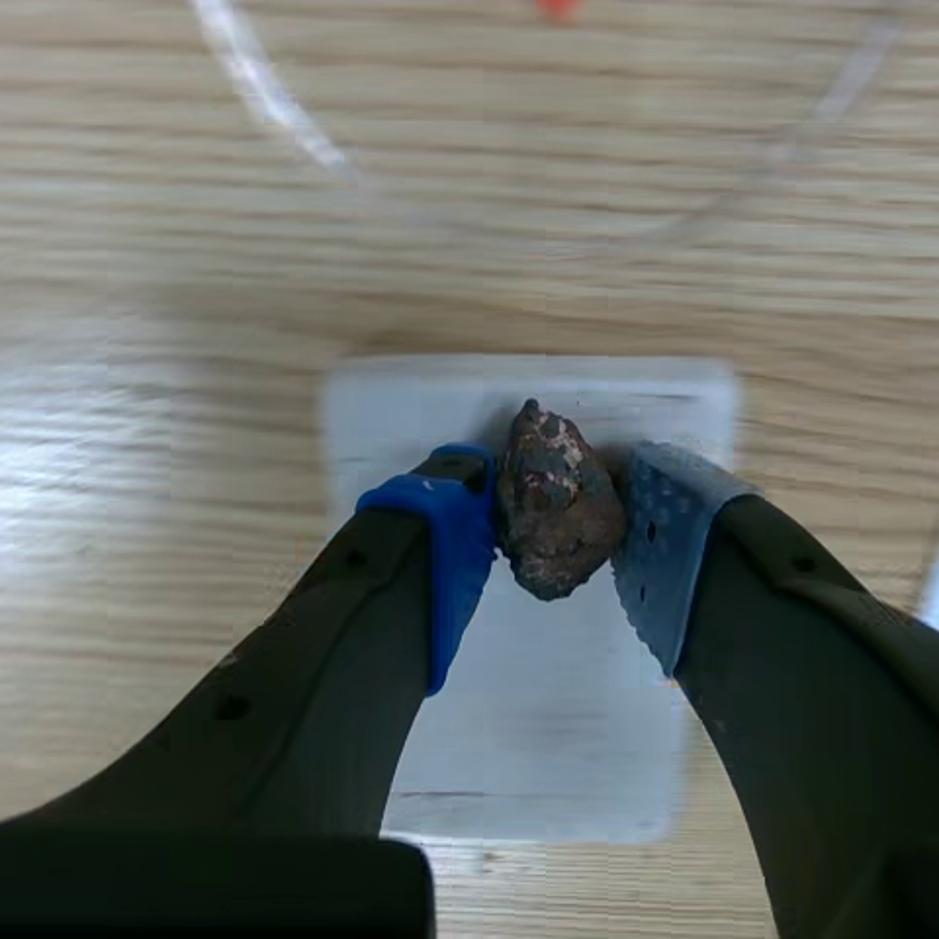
1. Quick check: width of the brown mineral seen at <560, 505>?
2.0 centimeters
2. Please report the distance between the lens and the white streak plate seen at <405, 421>.
11.2 centimeters
3. Estimate how far the brown mineral seen at <560, 505> lies from the white streak plate seen at <405, 421> in the physical scene.
2.9 centimeters
